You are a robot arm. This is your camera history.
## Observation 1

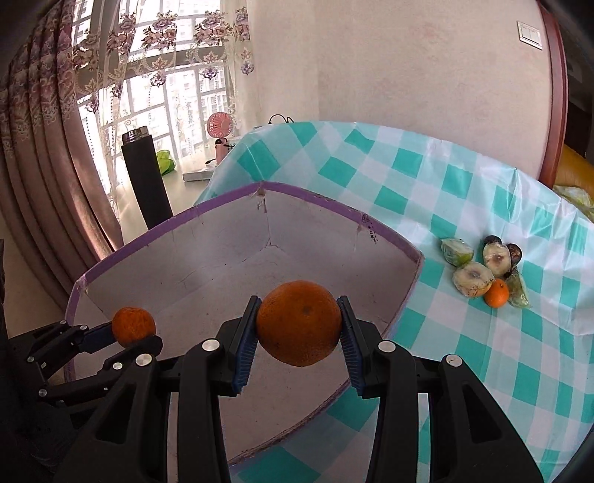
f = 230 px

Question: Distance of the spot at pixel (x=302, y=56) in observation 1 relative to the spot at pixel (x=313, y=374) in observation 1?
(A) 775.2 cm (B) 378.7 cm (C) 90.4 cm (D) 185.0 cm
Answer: (C)

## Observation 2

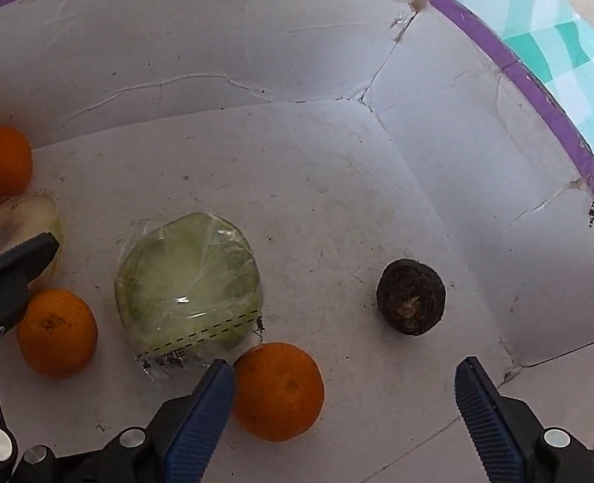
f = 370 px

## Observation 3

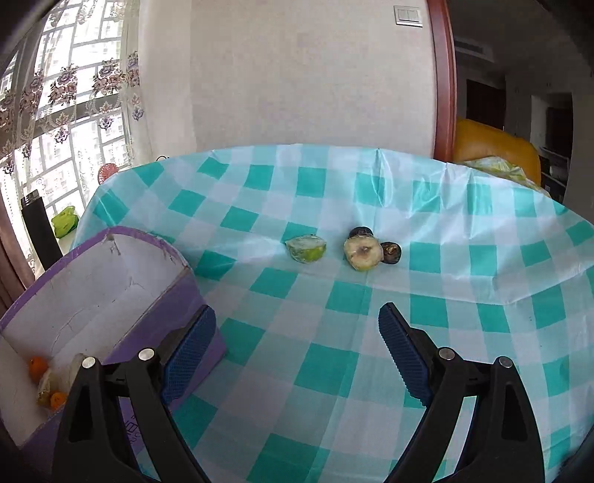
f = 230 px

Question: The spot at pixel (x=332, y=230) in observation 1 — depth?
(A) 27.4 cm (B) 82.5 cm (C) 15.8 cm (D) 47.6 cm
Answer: (A)

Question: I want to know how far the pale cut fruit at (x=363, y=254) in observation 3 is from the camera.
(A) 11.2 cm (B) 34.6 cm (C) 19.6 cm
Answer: (B)

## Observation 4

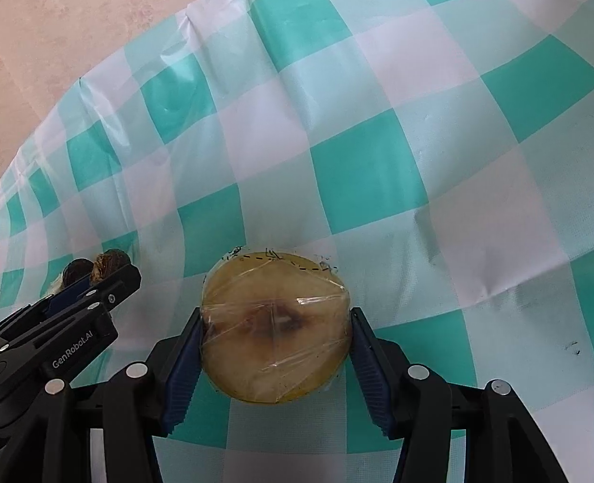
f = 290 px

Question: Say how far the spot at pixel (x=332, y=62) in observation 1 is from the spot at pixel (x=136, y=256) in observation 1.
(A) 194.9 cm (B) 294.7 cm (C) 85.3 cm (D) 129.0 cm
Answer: (C)

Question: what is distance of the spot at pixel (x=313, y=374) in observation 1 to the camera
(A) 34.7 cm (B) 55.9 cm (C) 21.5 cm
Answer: (C)

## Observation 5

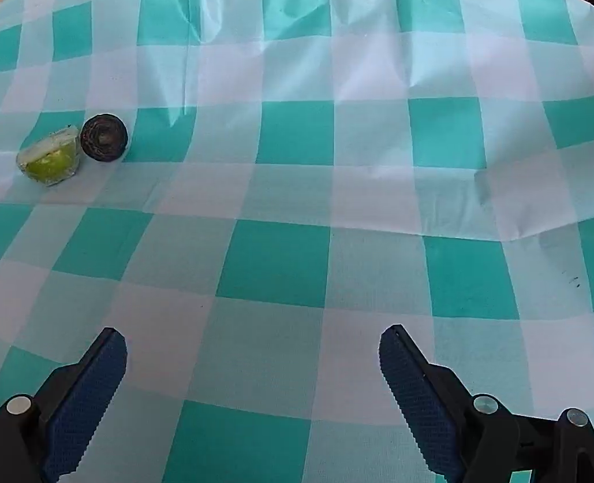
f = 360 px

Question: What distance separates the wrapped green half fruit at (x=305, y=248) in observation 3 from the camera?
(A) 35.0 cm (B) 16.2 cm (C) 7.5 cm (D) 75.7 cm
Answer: (A)

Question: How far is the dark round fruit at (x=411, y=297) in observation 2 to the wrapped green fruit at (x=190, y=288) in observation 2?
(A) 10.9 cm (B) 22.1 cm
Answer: (A)

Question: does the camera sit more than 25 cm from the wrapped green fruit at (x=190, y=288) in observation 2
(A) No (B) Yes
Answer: (A)

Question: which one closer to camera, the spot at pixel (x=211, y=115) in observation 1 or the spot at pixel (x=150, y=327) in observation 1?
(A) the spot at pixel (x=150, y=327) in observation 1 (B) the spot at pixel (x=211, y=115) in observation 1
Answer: (A)

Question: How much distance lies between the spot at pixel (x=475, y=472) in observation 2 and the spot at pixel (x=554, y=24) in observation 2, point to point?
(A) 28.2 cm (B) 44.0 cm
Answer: (B)

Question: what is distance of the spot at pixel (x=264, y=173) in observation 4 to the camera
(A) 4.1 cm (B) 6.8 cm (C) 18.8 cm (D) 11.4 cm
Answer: (C)

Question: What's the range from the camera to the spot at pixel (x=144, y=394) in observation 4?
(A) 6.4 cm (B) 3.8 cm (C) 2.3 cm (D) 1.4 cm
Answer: (A)

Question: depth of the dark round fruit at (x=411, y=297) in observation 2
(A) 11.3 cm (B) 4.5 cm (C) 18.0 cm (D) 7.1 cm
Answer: (C)

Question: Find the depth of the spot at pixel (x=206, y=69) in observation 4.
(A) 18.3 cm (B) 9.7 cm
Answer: (A)

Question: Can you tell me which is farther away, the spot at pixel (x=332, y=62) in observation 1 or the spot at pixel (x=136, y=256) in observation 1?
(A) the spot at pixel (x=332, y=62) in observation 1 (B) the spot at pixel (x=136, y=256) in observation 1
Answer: (A)

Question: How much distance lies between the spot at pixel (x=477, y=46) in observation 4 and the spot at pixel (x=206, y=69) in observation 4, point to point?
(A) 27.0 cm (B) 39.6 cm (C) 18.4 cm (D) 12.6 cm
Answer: (C)

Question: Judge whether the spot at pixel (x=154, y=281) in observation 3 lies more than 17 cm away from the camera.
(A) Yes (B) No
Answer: (A)

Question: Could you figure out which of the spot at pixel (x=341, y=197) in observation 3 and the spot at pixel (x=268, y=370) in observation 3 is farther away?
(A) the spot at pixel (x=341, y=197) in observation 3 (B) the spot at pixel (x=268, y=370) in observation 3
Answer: (A)

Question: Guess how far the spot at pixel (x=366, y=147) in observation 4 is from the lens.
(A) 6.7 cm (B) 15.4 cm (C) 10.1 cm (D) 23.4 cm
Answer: (B)

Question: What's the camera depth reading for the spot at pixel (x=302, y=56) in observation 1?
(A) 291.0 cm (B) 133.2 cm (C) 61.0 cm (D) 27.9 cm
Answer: (C)

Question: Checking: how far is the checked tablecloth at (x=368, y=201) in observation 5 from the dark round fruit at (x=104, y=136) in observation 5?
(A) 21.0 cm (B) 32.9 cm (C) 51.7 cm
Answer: (A)

